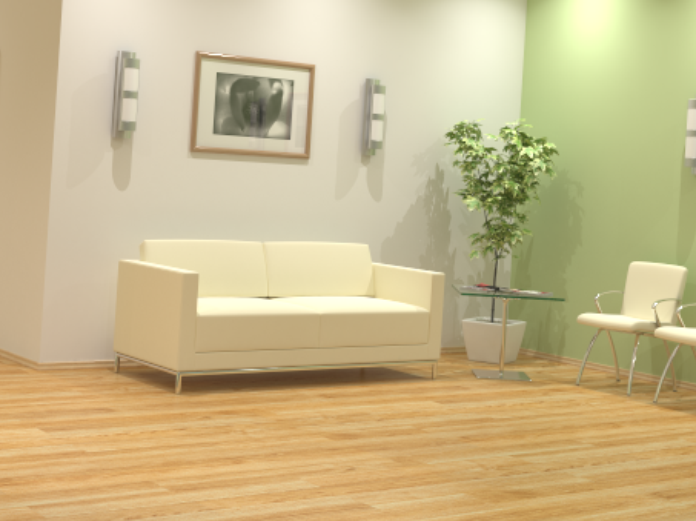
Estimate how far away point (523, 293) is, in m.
9.766
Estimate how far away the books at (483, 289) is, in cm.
988.1
